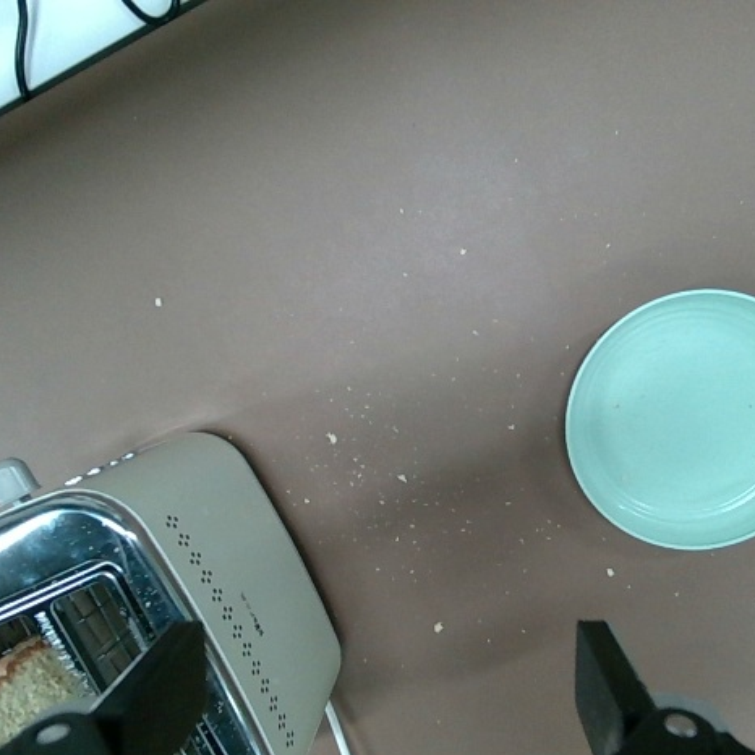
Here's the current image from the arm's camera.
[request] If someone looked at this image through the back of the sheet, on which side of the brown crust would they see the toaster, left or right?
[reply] Left
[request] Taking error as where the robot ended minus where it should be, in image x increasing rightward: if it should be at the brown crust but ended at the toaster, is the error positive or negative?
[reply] Positive
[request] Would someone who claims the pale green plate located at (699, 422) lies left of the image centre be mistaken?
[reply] Yes
